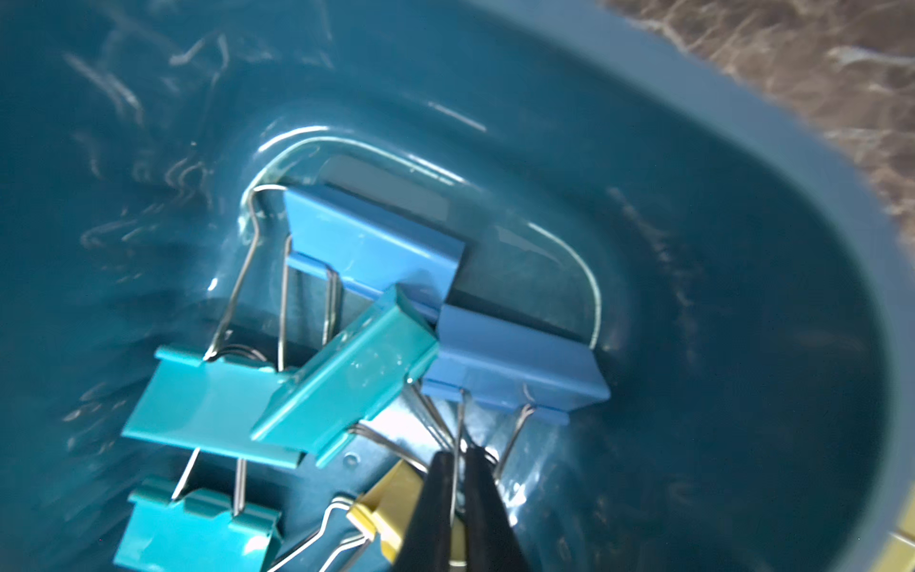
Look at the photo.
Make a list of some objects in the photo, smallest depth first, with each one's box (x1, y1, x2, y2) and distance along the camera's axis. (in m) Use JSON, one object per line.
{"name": "blue binder clip", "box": [284, 185, 464, 322], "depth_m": 0.091}
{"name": "teal binder clip", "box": [250, 285, 438, 467], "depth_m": 0.094}
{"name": "blue binder clip", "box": [422, 305, 610, 424], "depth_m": 0.097}
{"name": "blue binder clip", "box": [122, 185, 302, 468], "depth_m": 0.101}
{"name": "blue binder clip", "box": [114, 479, 282, 572], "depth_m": 0.117}

